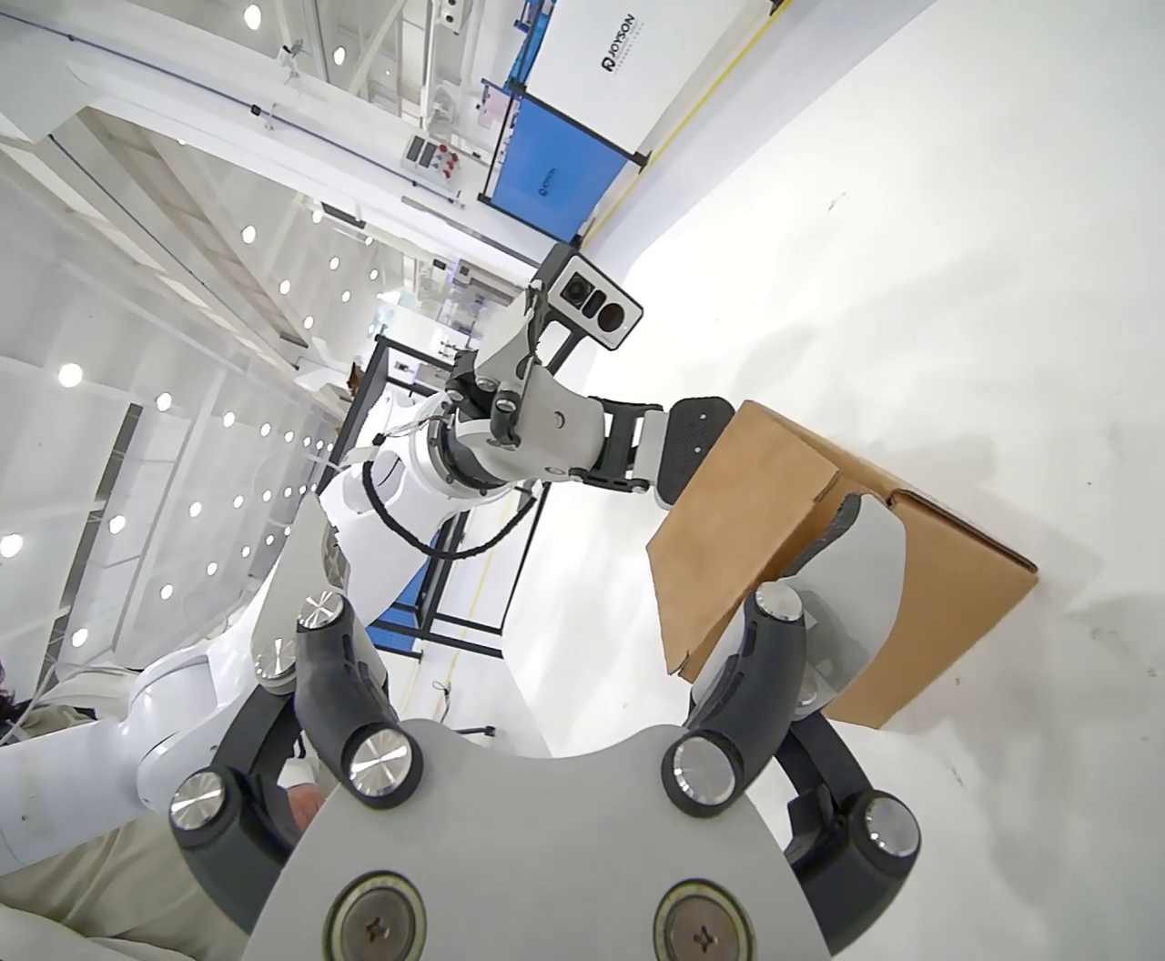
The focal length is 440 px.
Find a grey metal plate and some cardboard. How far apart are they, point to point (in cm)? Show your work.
Grey metal plate: at (560, 859), depth ≈ 5.0 cm
Cardboard: at (766, 491), depth ≈ 13.7 cm
Offset in the image plane ≈ 7.6 cm
Depth offset = 13.7 - 5.0 = 8.7 cm
Straight-line distance = √(offset in the image plane² + depth offset²) = √(7.6² + 8.7²) = 11.6 cm
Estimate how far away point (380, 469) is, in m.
0.303
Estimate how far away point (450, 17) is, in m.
3.413
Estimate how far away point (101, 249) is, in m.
2.978
